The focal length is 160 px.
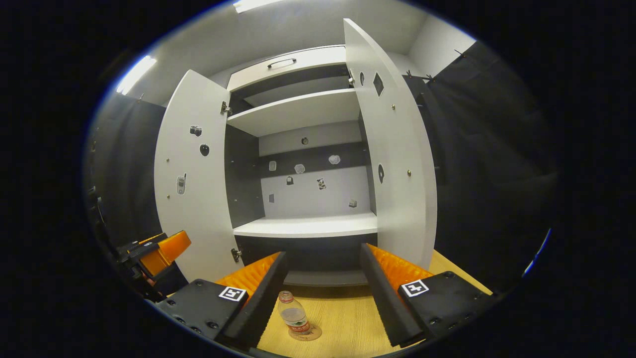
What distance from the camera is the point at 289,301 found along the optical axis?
0.251 m

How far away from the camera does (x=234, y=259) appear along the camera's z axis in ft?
1.577

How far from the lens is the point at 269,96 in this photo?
60.6 centimetres

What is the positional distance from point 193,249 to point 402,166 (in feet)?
1.776

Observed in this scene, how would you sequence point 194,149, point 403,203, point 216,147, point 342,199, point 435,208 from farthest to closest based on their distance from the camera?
point 342,199, point 216,147, point 194,149, point 403,203, point 435,208

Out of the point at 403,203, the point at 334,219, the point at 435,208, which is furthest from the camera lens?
the point at 334,219

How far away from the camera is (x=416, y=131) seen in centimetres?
14.4

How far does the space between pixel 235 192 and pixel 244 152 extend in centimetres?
21.2

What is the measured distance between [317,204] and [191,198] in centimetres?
58.0

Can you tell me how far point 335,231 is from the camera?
411mm

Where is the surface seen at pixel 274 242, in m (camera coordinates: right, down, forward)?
(-0.233, 0.353, 0.749)

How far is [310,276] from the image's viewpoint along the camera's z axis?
52.4 centimetres

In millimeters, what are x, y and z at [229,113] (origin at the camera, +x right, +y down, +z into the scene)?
(-357, -317, 507)

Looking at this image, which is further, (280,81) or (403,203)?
(280,81)

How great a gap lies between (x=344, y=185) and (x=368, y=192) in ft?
0.424

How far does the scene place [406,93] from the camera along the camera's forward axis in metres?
0.145

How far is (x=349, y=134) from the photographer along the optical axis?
2.461 feet

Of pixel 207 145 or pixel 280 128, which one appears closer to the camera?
pixel 207 145

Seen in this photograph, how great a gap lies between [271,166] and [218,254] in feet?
1.825

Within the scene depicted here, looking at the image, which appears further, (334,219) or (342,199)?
(342,199)

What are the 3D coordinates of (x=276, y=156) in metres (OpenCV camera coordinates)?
(-0.228, -0.160, 0.812)

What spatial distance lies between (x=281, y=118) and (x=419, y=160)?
562 mm

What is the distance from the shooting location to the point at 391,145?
0.231 metres
